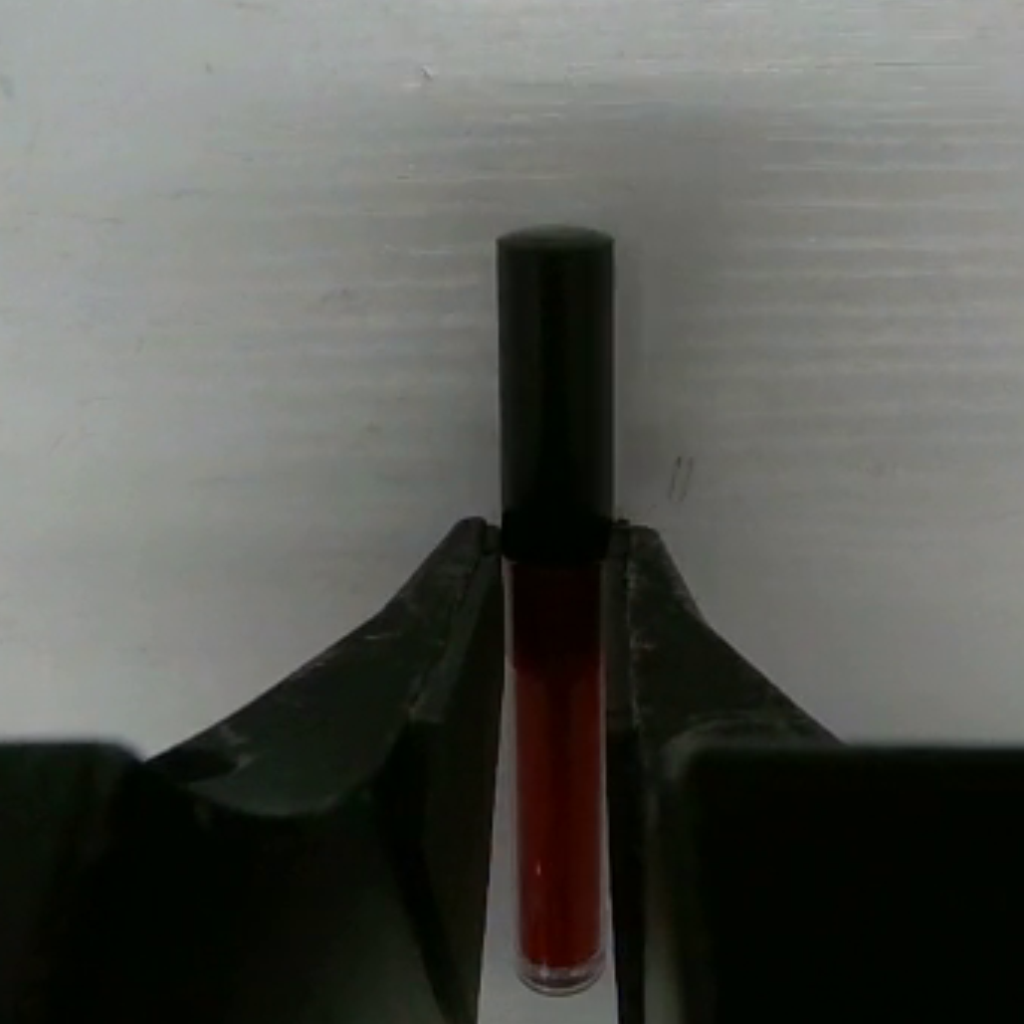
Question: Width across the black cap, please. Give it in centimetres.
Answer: 1.2 cm.

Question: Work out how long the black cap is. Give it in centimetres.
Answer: 3.8 cm.

